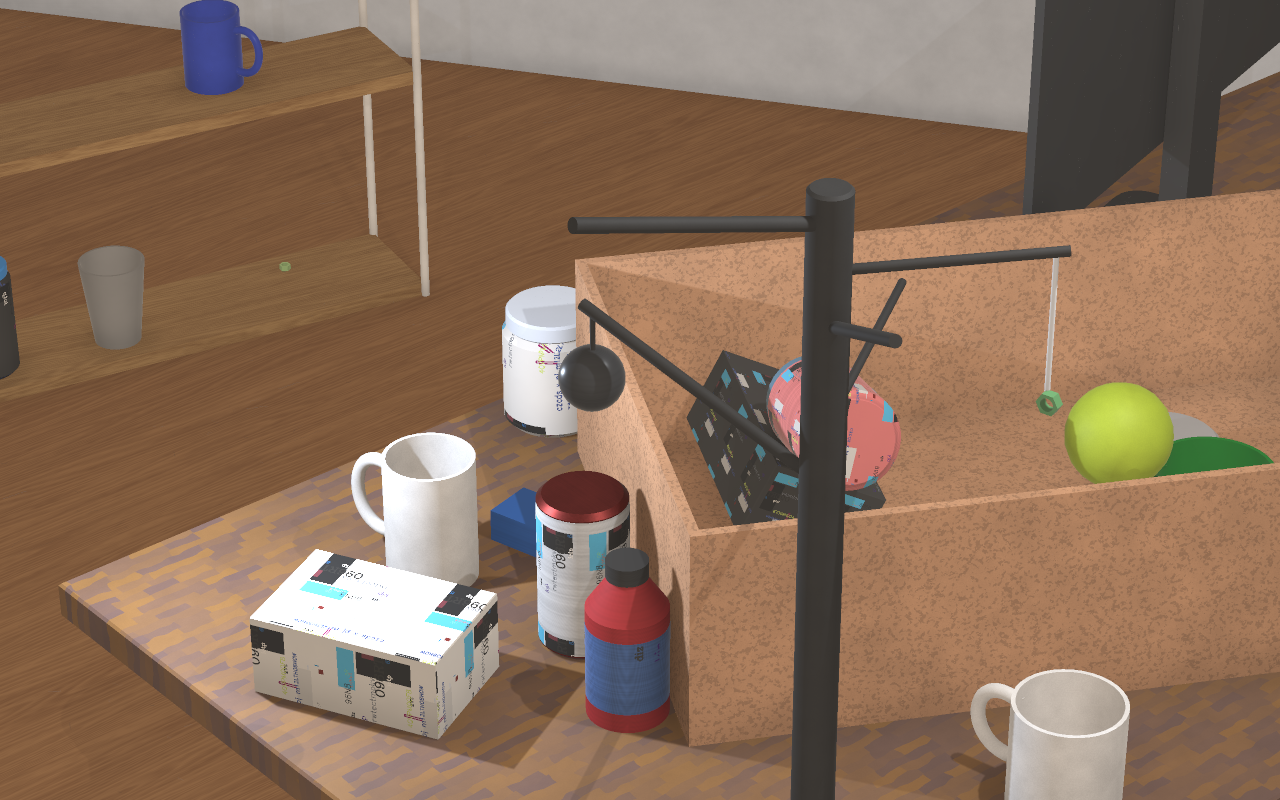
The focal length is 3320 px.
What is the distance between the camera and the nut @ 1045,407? 194 cm
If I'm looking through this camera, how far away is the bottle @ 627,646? 224 cm
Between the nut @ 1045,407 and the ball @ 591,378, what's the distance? 28 cm
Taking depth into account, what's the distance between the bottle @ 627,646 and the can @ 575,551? 9 cm
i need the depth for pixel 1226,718 229 cm
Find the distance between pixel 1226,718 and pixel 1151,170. 86 cm
